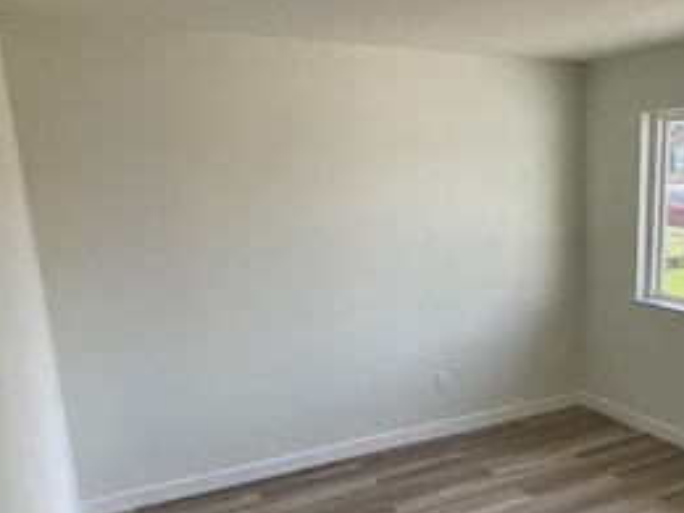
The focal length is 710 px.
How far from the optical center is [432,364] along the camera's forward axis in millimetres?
4229

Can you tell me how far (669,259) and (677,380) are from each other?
0.74 m

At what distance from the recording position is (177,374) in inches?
148

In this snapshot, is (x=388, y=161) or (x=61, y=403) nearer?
(x=61, y=403)

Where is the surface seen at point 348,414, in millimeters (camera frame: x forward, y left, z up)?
(4094, -63, -923)

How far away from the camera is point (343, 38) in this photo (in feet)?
12.2

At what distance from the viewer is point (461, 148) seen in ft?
13.6

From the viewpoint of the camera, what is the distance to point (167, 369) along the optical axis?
3752mm

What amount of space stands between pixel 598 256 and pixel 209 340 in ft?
7.95

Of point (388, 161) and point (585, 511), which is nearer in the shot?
point (585, 511)

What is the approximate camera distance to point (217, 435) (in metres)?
3.86

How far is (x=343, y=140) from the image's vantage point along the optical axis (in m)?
3.92

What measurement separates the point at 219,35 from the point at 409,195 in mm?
1226

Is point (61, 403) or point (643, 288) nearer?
point (61, 403)

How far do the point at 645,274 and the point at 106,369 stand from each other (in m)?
3.00

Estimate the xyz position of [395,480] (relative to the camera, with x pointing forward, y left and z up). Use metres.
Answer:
(3.74, -0.30, -1.22)

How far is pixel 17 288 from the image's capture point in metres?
2.13

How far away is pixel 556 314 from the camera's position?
4513 mm

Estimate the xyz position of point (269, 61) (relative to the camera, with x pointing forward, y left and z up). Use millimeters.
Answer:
(3756, 302, 932)

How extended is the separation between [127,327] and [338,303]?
1043 mm

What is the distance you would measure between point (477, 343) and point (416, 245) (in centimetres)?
75
